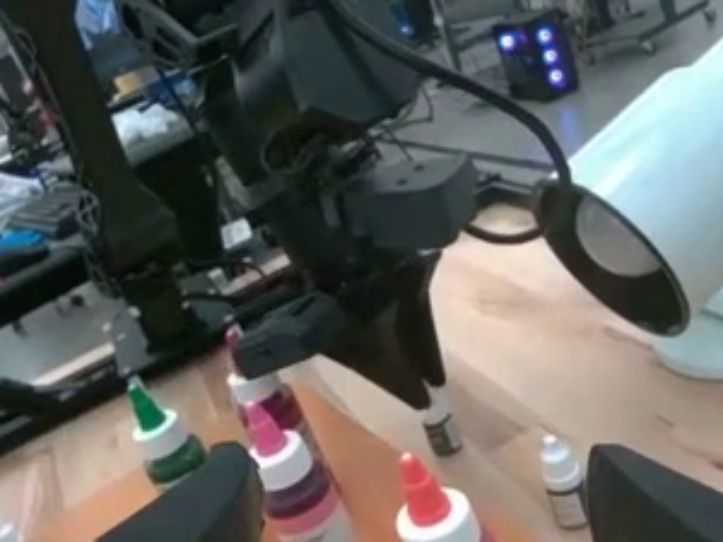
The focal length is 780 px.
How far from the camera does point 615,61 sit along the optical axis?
165.21 inches

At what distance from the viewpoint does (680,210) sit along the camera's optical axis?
376 millimetres

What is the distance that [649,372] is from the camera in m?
0.467

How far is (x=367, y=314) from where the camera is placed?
1.325 feet

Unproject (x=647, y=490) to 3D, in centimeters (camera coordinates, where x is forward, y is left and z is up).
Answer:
(8.8, -3.3, -2.5)

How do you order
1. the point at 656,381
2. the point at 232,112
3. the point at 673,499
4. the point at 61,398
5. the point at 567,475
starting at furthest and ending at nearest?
the point at 61,398 → the point at 656,381 → the point at 232,112 → the point at 567,475 → the point at 673,499

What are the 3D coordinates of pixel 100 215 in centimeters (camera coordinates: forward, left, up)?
(67.6, 22.5, 4.7)

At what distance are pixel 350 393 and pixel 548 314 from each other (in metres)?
0.158

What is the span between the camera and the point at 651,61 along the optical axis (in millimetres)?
3974

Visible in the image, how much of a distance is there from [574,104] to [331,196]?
11.909 ft

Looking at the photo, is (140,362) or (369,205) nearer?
(369,205)

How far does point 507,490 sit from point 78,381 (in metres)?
0.513

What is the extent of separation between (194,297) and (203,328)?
55 mm

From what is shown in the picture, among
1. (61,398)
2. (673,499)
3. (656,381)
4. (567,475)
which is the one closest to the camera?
(673,499)

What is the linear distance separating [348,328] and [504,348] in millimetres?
202

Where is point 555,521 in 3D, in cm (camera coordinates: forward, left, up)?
(38.2, -9.7, -12.5)

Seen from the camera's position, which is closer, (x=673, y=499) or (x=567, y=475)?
(x=673, y=499)

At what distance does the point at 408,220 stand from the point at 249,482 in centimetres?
30.7

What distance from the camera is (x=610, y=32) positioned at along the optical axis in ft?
14.415

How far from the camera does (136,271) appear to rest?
0.739 meters

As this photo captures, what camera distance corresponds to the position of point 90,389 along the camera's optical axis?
75.4cm

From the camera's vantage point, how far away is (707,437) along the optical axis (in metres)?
0.398

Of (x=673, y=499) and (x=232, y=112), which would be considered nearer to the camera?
(x=673, y=499)
